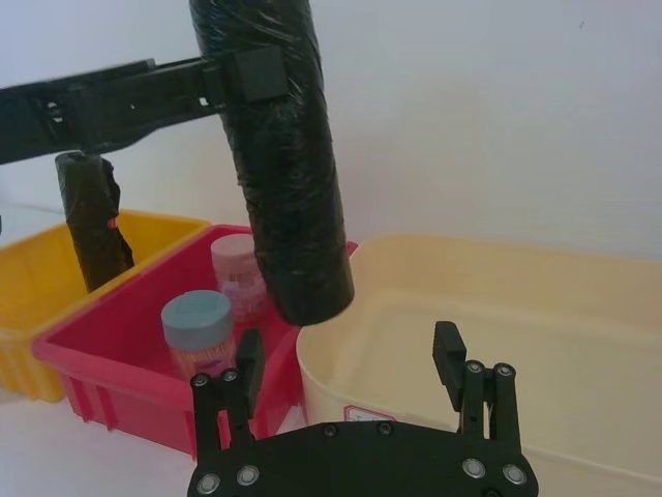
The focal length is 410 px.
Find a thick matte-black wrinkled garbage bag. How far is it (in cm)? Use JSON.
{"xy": [88, 186], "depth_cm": 40.0}
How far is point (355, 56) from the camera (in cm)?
44.0
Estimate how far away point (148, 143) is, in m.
0.595
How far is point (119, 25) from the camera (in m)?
0.524
